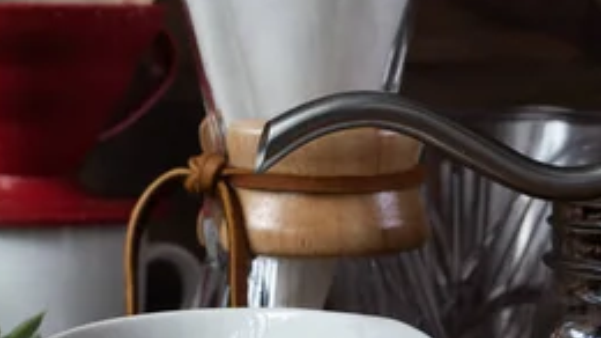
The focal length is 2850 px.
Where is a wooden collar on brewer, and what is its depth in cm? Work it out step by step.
Location: (297, 202)
Opposite edges: (128, 228), (421, 181)
Size in the image = √((421 − 128)² + (228 − 181)²) = 297 px
True size ≈ 9.4 cm
Depth = focal length × true size ÷ size in the image = 2850 × 9.4 ÷ 297 = 90.2 cm
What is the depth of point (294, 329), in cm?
85.6
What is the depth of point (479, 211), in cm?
109.8
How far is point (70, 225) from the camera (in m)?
1.028
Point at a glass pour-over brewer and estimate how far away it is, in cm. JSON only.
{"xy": [297, 42], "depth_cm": 92.0}
